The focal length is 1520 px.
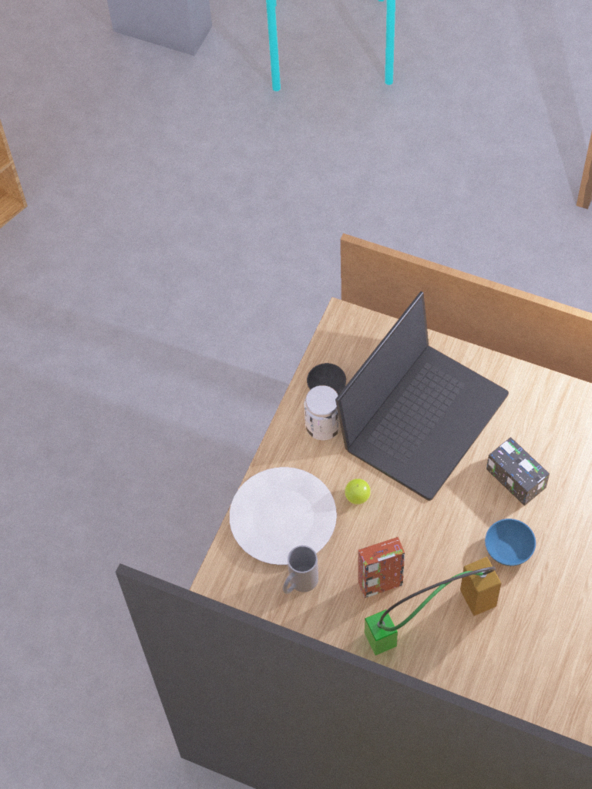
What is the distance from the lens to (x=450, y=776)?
314.4 centimetres

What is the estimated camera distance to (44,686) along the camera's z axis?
4.102m

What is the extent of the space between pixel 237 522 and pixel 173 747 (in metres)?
0.830

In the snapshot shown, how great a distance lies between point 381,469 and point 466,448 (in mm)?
208

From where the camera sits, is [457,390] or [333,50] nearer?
[457,390]

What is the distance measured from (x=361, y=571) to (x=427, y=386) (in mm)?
557

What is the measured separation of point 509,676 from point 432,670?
168 mm

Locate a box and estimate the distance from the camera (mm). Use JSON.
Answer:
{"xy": [517, 471], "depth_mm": 3481}

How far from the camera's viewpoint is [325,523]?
11.490ft

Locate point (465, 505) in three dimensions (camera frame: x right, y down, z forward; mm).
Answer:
(394, 259, 3526)

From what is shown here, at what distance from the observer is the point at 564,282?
468.9 centimetres

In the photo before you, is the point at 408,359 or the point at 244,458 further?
the point at 244,458

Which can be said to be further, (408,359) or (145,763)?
(145,763)

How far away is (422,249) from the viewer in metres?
4.769

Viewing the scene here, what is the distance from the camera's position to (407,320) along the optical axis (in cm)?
354.6

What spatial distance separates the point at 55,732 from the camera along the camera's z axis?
403.8cm

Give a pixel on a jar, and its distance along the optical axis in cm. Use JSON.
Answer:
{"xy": [321, 413], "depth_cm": 351.6}

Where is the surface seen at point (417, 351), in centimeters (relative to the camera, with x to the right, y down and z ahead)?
(29.5, -10.4, 368.6)

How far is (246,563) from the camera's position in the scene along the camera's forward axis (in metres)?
3.473
